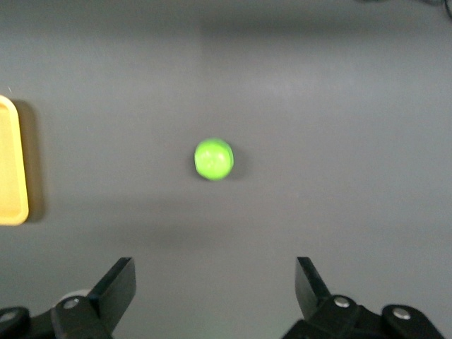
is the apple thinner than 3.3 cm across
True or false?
False
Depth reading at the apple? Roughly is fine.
50 cm
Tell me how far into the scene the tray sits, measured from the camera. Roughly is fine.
58 cm
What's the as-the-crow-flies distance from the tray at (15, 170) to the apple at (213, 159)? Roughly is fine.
44 cm
